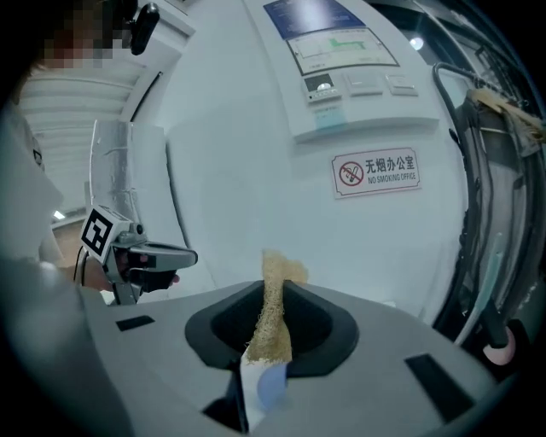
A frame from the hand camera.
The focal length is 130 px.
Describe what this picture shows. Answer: A fisheye view from a gripper shows a tan, rough-textured item in front of a white wall with a sign and a mounted board, with another gripper bearing a black-and-white square marker at the left and a dark frame with hanging items at the right.
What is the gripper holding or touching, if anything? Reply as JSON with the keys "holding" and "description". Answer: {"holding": true, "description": "a tan, rough-textured piece of material, with a white part below it"}
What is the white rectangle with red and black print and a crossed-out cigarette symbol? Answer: A no smoking sign
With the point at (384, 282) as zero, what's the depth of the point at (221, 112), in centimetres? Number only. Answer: 8.2
